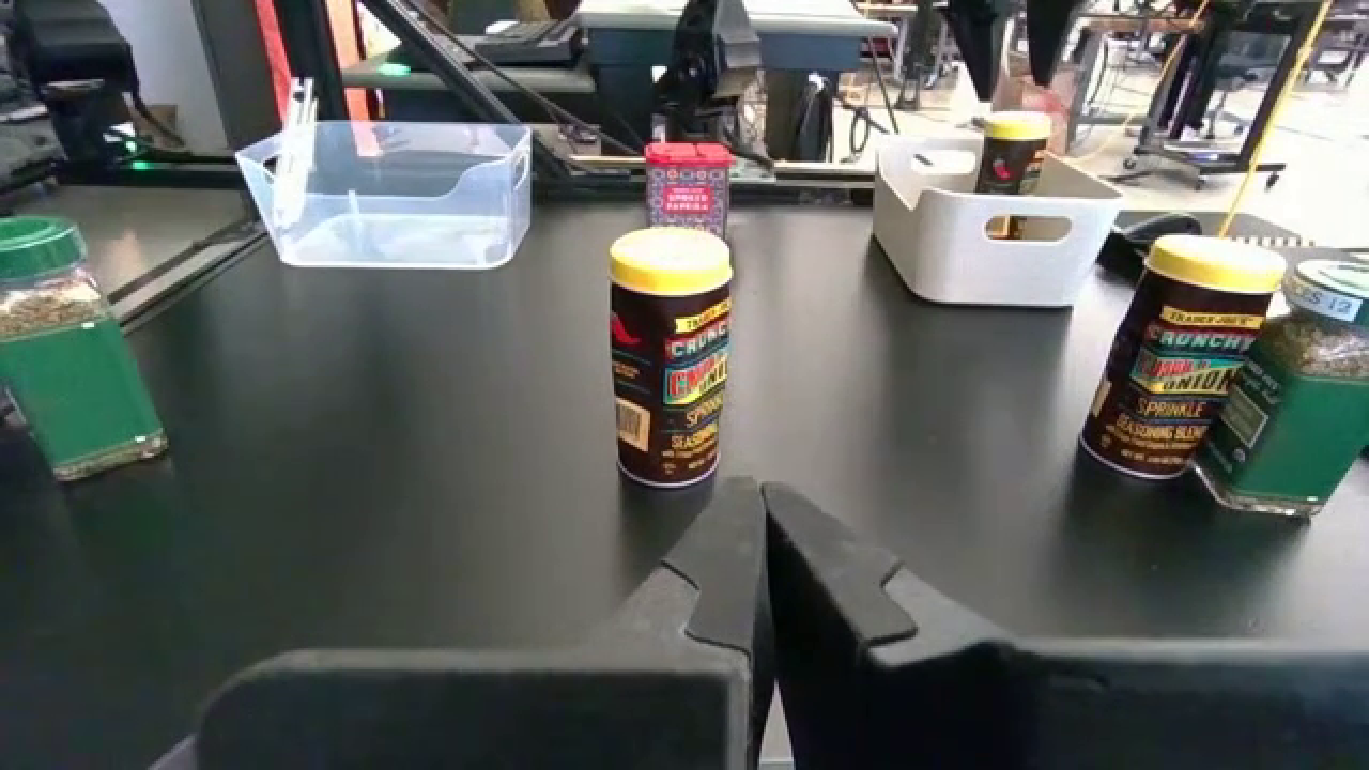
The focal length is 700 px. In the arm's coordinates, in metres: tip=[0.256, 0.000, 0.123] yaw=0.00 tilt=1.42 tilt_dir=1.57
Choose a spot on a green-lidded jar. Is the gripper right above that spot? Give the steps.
Green-lidded jar: at (69, 371)
Going straight down, the gripper lands: below the picture
Error right in the picture ≈ -0.280 m
Error up in the picture ≈ 0.176 m
Picture right, in the arm's axes = (cos(yaw), sin(yaw)) = (cos(0.00), sin(0.00)) = (1.000, 0.000)
Picture up, in the arm's axes = (-sin(yaw), cos(yaw)) = (0.000, 1.000)
Move = error right · picture right + error up · picture up = -0.280 · (1.000, 0.000) + 0.176 · (0.000, 1.000) = (-0.280, 0.176) m
Goal = tip + move = (0.256, 0.000) + (-0.280, 0.176) = (-0.024, 0.176) m
Length of the move = √((-0.280)² + 0.176²) = 0.331 m
Lined up (within 0.02 m)? 0.331 ≥ 0.02, so no
